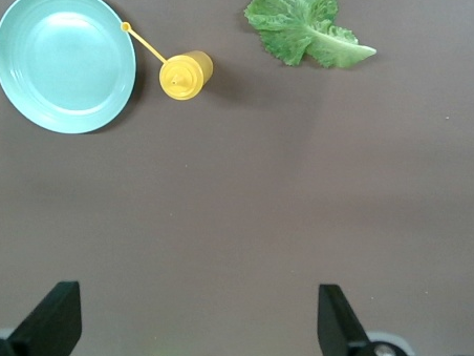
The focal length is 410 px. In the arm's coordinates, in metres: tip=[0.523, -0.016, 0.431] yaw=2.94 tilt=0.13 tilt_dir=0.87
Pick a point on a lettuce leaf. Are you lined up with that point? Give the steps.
Lettuce leaf: at (294, 9)
Spot straight below the gripper: (237, 119)
Offset right in the image ≈ 0.076 m
Offset up in the image ≈ 0.148 m
Image right, in the arm's axes = (cos(yaw), sin(yaw)) = (cos(2.94), sin(2.94)) = (-0.980, 0.200)
Image up, in the arm's axes = (-sin(yaw), cos(yaw)) = (-0.200, -0.980)
Move = offset right × image right + offset up × image up = 0.076 × (-0.980, 0.200) + 0.148 × (-0.200, -0.980) = (-0.104, -0.130) m
Goal = tip + move = (0.523, -0.016) + (-0.104, -0.130) = (0.419, -0.146) m
Length of the move = √((-0.104)² + (-0.130)²) = 0.166 m
Lined up (within 0.02 m)? 0.166 ≥ 0.02, so no
